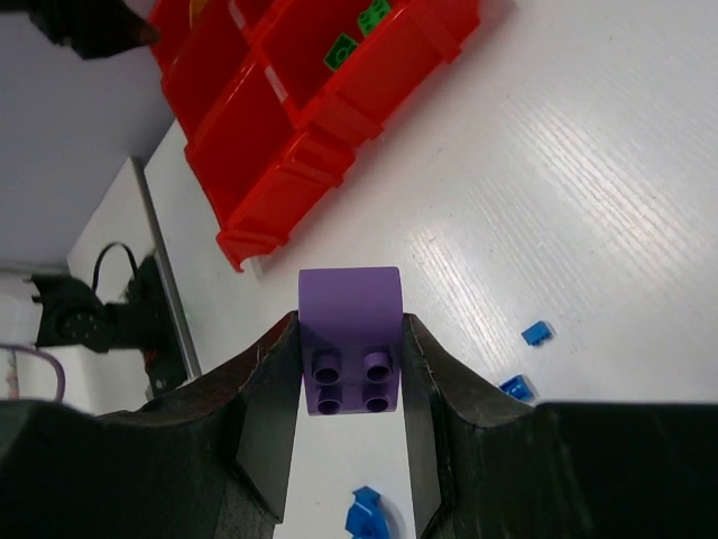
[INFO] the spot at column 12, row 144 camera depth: 24.5 in
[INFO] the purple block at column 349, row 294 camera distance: 5.4 in
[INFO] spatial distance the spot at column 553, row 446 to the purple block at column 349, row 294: 4.2 in
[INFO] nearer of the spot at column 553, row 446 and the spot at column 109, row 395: The spot at column 553, row 446
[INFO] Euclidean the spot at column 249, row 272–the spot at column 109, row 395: 15.2 in
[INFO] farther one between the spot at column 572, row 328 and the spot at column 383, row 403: The spot at column 572, row 328
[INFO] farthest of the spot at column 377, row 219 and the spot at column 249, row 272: The spot at column 249, row 272
